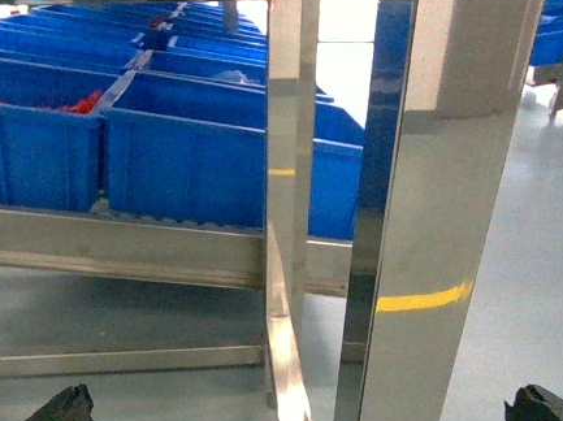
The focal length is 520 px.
Prompt: How far to the left or right of where the gripper is pointing is the shelving rack @ (408, 278)? In inches, please. Number only. Use signs: + is right.
Response: 1.9

Prompt: How far past the fingertips, in the pointing direction, is the shelving rack @ (408, 278)? In inches, please. Number only.
Response: 3.6

